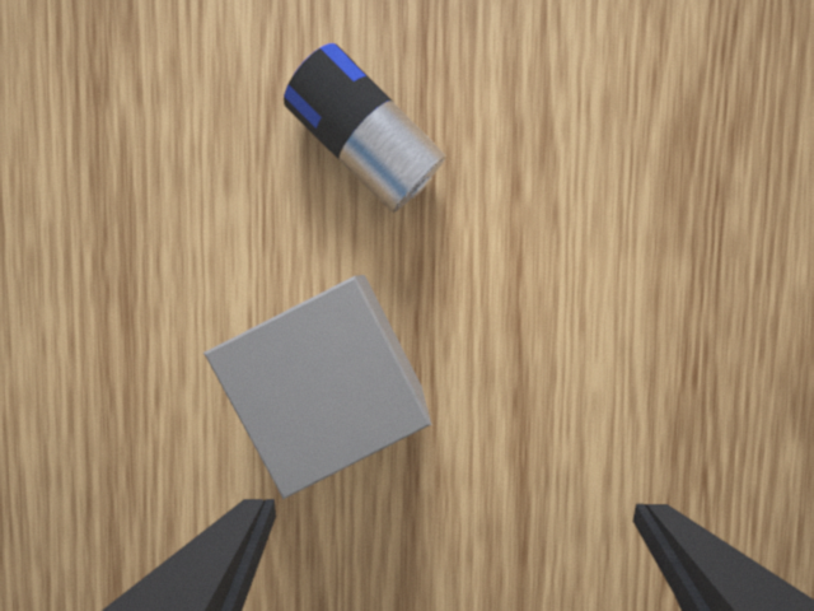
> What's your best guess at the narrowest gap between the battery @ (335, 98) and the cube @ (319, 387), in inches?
0.9 inches.
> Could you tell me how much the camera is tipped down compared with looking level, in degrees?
86 degrees.
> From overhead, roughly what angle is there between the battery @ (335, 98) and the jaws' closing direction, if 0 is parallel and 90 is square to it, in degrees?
44 degrees.
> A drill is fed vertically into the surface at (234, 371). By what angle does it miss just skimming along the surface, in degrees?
90 degrees.
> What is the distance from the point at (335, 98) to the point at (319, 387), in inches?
3.4 inches.
